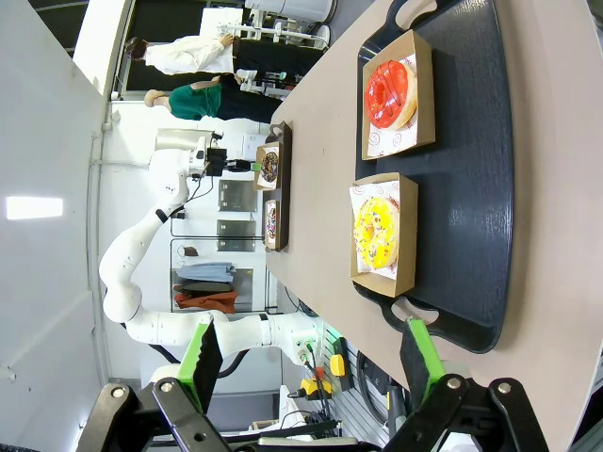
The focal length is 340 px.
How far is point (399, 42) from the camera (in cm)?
35.7
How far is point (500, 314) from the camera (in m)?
0.25
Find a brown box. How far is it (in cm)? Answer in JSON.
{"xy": [386, 286], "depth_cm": 39.9}
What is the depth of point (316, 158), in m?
0.75
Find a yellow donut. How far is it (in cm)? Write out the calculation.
Position in the image: (378, 220)
Edges: (376, 198), (376, 267)
Apparent span = 267 - 198 = 69 px
Real span ≈ 8.7 cm
Depth = focal length × real span / apparent span = 340 × 8.7 / 69 = 42.9 cm
